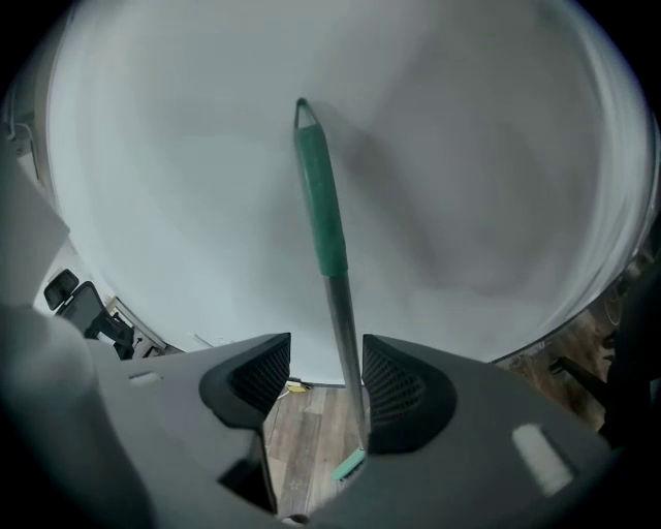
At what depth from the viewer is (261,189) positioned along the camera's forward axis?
164mm
